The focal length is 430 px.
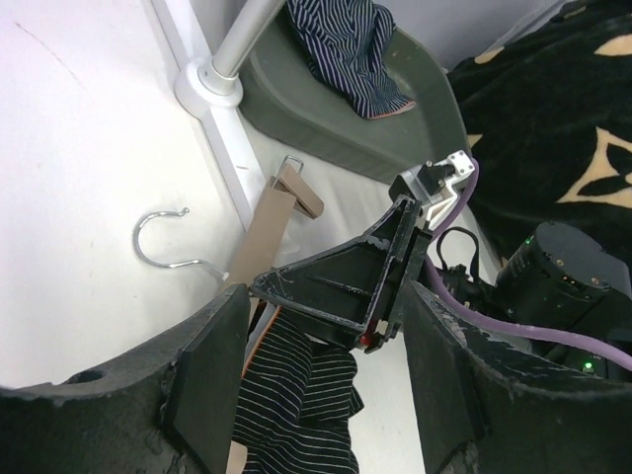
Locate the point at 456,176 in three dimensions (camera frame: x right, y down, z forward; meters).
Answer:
(0.112, -0.048, 0.335)

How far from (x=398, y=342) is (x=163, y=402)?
39.6cm

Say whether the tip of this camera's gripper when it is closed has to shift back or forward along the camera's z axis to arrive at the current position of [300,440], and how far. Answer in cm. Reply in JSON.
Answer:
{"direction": "forward", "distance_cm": 11.6}

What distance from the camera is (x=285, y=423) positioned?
0.876 feet

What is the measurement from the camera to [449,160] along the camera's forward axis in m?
0.335

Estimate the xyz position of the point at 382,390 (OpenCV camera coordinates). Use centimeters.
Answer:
(6.4, 14.7, 40.4)

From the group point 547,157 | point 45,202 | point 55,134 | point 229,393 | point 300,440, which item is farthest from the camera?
point 547,157

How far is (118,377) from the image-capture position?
0.245 feet

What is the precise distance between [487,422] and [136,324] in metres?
0.274

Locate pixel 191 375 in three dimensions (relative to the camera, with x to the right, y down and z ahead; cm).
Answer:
(-2.5, 2.8, 8.5)

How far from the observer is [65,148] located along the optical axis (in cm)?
31.6

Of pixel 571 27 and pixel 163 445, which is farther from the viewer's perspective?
pixel 571 27

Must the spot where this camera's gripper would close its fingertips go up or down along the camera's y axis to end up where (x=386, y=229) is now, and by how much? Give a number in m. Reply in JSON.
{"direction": "up", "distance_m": 0.024}

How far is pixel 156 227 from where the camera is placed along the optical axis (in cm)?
33.4

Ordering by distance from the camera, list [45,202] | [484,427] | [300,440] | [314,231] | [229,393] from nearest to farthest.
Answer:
[484,427] < [229,393] < [300,440] < [45,202] < [314,231]

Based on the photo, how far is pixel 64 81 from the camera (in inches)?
13.26

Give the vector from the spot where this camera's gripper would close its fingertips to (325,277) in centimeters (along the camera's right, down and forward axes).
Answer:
(0.3, 0.8, 13.3)

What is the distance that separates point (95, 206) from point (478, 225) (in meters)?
0.529

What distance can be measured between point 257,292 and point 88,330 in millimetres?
111

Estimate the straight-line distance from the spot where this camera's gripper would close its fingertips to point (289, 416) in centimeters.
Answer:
15.2

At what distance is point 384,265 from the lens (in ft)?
0.904

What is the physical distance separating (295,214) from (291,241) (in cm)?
5.1

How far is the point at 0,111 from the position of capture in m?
0.300

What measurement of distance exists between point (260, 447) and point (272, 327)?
78 millimetres

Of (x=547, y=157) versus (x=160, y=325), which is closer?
(x=160, y=325)

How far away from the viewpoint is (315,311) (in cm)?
27.2
